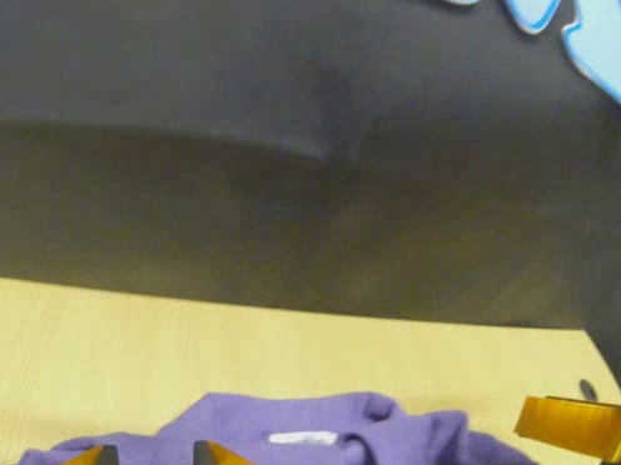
(1) what is distance between the surface at (90, 265) and the surface at (49, 346)
Solution: ~4.0 inches
(2) Assess if the surface at (124, 63) is at a larger distance from the camera than the surface at (90, 265). (yes/no)
Solution: No
(3) Say the depth of the surface at (331, 34).
Solution: ~10.7 inches
